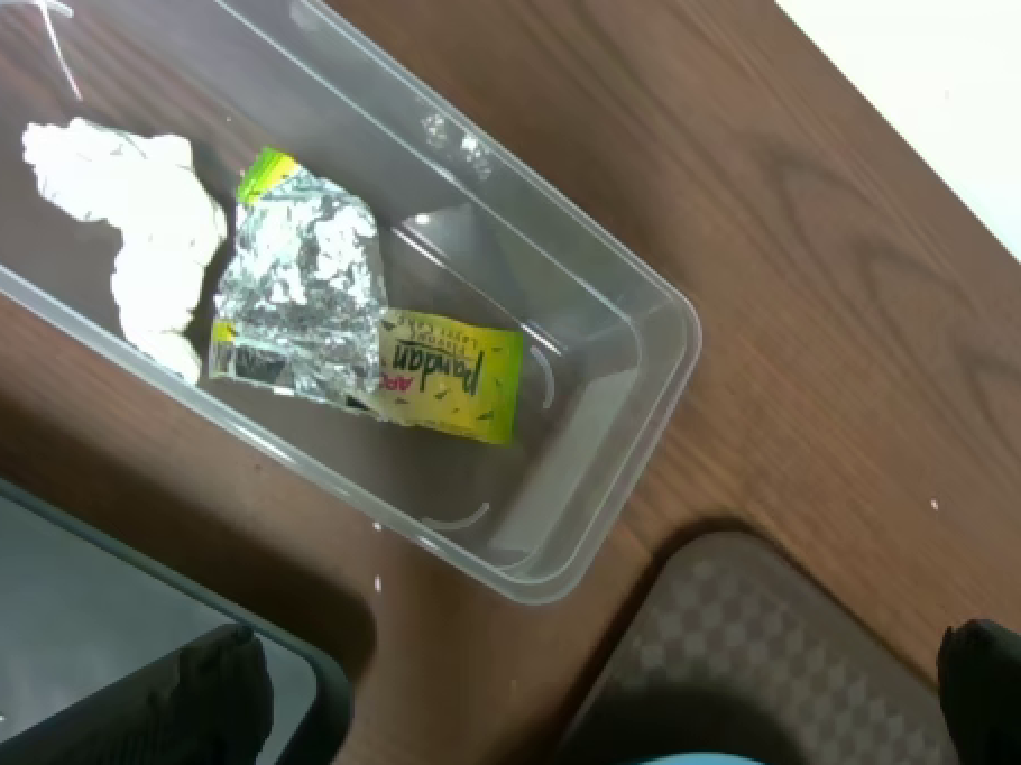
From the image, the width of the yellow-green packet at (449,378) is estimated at 2.5 inches.
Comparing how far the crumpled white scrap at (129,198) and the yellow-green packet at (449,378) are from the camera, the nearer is the crumpled white scrap.
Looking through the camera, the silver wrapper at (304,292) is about 11.5 inches away.
